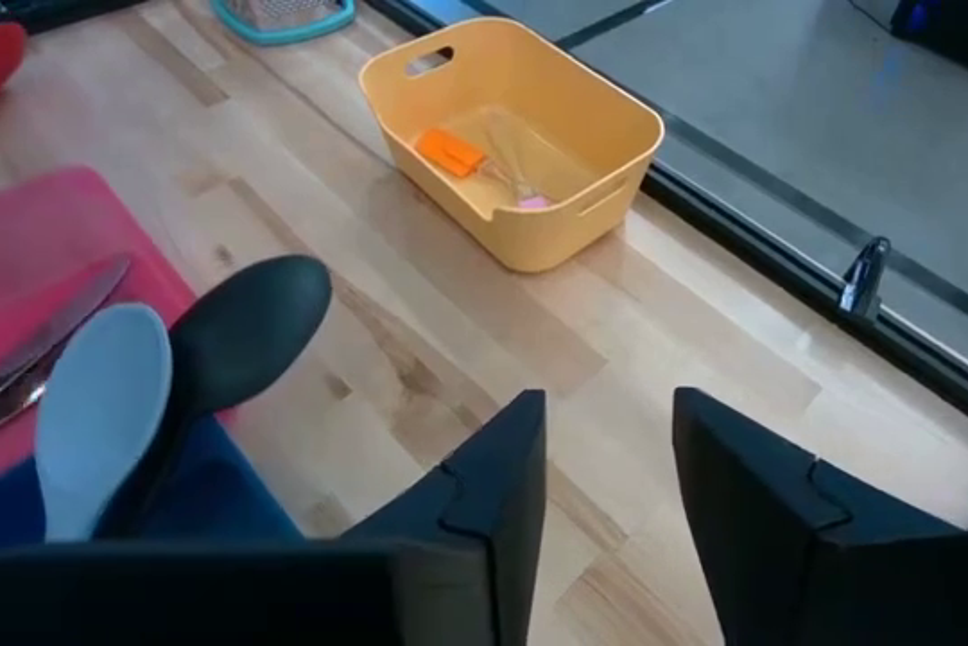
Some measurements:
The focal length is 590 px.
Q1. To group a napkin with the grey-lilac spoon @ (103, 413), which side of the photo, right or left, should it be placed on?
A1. left

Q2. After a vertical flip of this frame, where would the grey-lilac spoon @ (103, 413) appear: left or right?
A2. left

